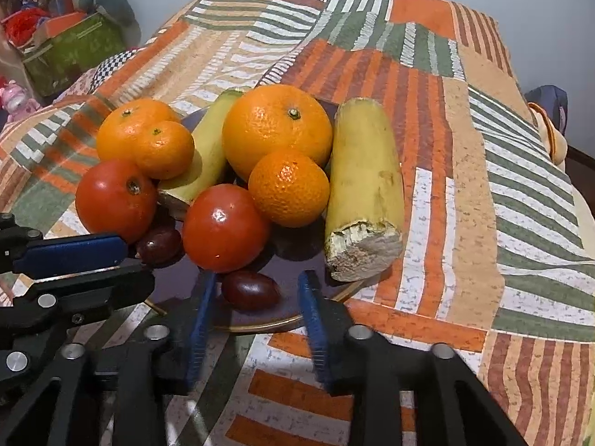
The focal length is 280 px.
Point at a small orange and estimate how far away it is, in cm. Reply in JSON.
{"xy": [287, 186], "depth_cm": 11.9}
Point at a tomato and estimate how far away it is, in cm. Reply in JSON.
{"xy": [226, 232], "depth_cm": 12.8}
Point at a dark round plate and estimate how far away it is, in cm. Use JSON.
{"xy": [290, 253], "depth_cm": 15.2}
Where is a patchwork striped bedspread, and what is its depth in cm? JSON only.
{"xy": [494, 275], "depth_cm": 11.4}
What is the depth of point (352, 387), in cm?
6.3
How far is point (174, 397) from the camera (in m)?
0.109
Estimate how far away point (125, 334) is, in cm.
12.9
